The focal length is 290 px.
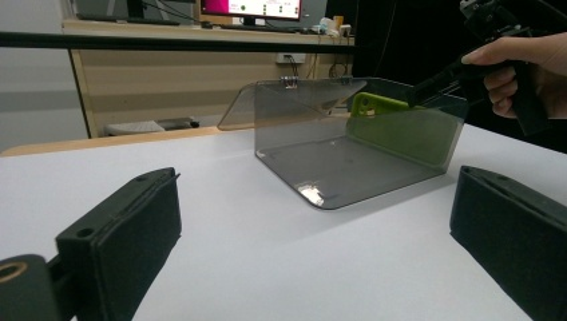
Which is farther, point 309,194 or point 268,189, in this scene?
point 268,189

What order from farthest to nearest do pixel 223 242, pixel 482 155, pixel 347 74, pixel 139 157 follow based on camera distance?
pixel 347 74, pixel 482 155, pixel 139 157, pixel 223 242

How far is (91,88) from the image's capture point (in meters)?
1.20

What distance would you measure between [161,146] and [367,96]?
0.32 meters

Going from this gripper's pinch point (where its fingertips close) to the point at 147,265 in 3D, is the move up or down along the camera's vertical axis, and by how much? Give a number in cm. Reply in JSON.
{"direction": "down", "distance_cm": 2.0}

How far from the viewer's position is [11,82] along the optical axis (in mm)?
1047

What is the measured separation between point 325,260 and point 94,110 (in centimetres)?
135.5

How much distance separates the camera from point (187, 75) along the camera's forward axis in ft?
4.51

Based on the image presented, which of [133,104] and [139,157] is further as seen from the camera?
[133,104]

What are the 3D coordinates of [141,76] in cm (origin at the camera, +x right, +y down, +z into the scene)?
(-63.1, -37.1, 127.6)

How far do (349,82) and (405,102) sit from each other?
0.09m

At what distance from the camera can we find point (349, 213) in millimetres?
292

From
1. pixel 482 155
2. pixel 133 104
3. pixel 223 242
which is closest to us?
pixel 223 242

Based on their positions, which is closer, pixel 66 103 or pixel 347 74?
pixel 66 103

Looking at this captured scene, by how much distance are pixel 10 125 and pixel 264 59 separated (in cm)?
110.3

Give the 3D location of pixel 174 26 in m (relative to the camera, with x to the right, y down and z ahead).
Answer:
(-0.543, -0.669, 1.434)

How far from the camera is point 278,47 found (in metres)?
1.20

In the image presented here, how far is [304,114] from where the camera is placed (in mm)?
280

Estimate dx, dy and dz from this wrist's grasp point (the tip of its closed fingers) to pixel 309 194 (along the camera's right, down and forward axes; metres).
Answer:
(0.017, 0.027, 0.186)

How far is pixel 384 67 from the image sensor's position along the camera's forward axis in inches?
53.98

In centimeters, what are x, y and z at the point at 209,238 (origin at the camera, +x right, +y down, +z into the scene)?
(-6.3, 6.6, 24.4)

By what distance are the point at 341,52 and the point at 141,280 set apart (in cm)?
147.0

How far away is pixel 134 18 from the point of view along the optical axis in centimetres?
140.5

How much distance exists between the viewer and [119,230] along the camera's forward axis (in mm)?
65

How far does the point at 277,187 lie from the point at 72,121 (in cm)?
123.8

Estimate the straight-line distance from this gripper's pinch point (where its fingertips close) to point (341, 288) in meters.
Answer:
0.13

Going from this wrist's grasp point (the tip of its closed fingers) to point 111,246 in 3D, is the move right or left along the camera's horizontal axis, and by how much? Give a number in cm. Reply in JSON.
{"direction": "left", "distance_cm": 4.7}
